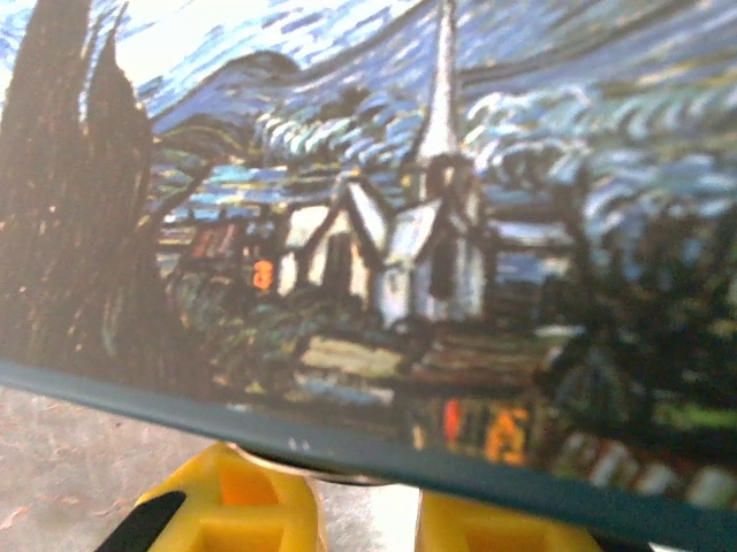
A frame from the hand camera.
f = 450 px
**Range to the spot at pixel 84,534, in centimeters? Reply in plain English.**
The spot at pixel 84,534 lies at roughly 22.5 cm from the camera.

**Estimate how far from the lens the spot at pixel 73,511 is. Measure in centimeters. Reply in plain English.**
The z-distance from the camera to the spot at pixel 73,511 is 23.0 cm.

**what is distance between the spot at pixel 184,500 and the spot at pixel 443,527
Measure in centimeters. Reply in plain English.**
As the crow flies, the spot at pixel 184,500 to the spot at pixel 443,527 is 3.5 cm.

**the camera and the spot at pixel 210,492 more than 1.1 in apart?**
yes

